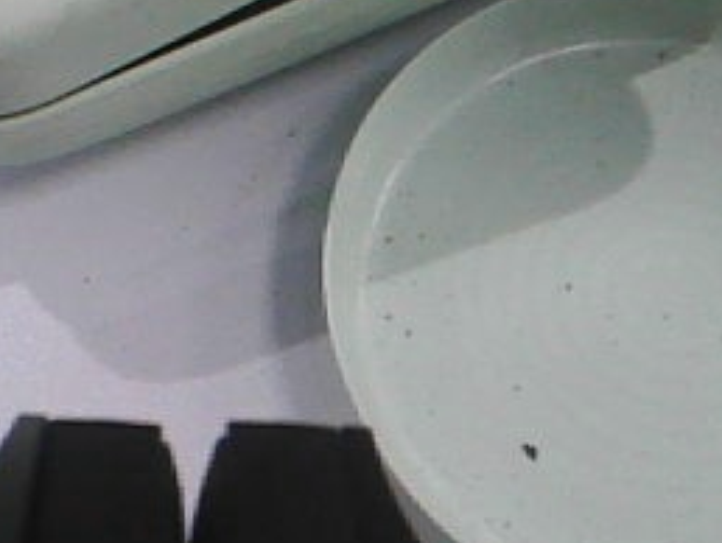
How far does the plate seen at x=695, y=303 lie from the point of view of this shot?
about 37.6 centimeters
What's the straight distance from point x=286, y=90 over to point x=443, y=460?
about 11.7 centimeters
What depth would a depth sensor at the camera report for point x=645, y=289?
about 37.6 centimeters
How far from the plate seen at x=695, y=303 is point x=354, y=191?
about 9.4 centimeters
Tell me the distance from the viewpoint to point x=342, y=286.
about 36.0 centimeters
Does the gap between the lens and point x=354, y=191 exceed 20 centimeters? Reply YES or NO.
YES
Kindly provide the distance between point x=645, y=289 and point x=116, y=398.
about 14.3 centimeters
